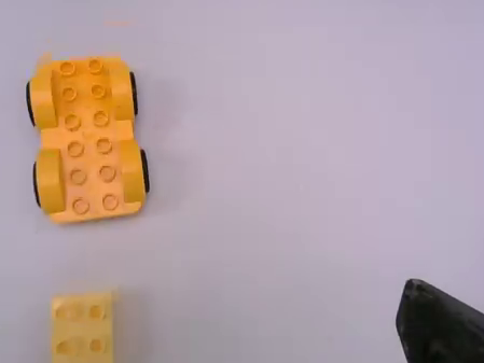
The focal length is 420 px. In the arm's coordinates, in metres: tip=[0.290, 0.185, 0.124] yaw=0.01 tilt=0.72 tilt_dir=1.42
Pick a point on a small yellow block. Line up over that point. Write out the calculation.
Small yellow block: at (83, 318)
Going straight down, the gripper lands at: (156, 280)
Gap right in the image ≈ -0.039 m
Gap up in the image ≈ -0.019 m
Image right, in the arm's axes = (cos(yaw), sin(yaw)) = (cos(0.01), sin(0.01)) = (1.000, 0.010)
Image up, in the arm's axes = (-sin(yaw), cos(yaw)) = (-0.010, 1.000)
Move = gap right × image right + gap up × image up = -0.039 × (1.000, 0.010) + (-0.019) × (-0.010, 1.000) = (-0.039, -0.019) m
New position = tip + move = (0.290, 0.185) + (-0.039, -0.019) = (0.251, 0.166) m
Length of the move = √((-0.039)² + (-0.019)²) = 0.043 m
Lined up already (within 0.02 m)? 0.043 ≥ 0.02, so no
